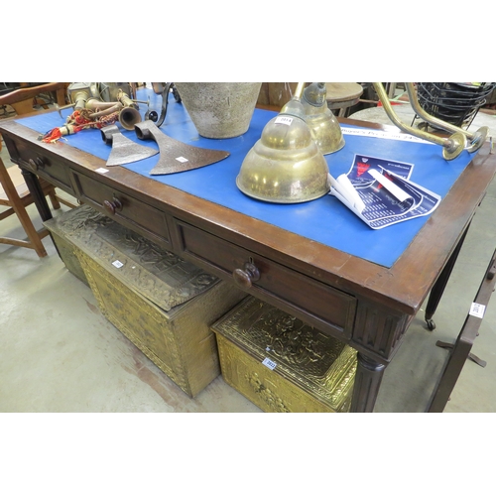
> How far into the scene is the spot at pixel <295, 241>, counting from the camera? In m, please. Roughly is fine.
Roughly 1.4 m.
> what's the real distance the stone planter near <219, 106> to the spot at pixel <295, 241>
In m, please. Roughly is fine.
About 0.8 m apart.
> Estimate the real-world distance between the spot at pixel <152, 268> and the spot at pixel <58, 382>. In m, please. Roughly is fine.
Around 0.8 m.
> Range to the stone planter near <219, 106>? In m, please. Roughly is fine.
Somewhere near 1.9 m.
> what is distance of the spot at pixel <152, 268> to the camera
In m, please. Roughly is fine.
It's 2.0 m away.
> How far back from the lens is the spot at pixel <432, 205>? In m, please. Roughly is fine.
1.5 m from the camera.
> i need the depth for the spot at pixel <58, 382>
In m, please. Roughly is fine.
2.3 m.
